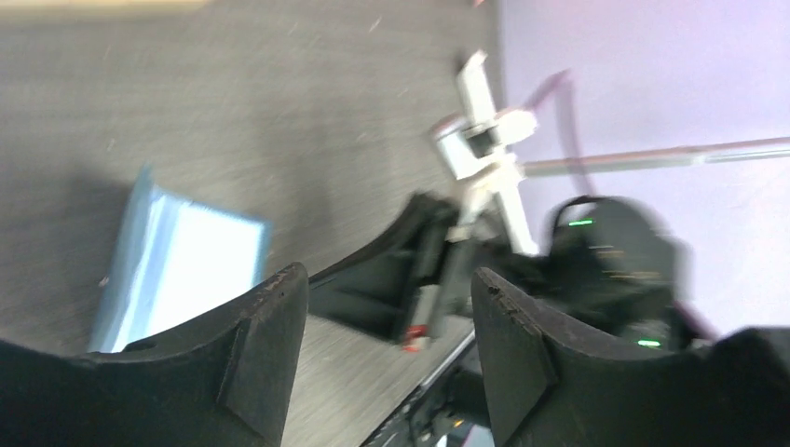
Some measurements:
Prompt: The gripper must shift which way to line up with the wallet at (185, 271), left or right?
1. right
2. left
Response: 2

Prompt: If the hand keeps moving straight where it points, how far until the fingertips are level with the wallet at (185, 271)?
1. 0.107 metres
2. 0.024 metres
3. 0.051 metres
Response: 3

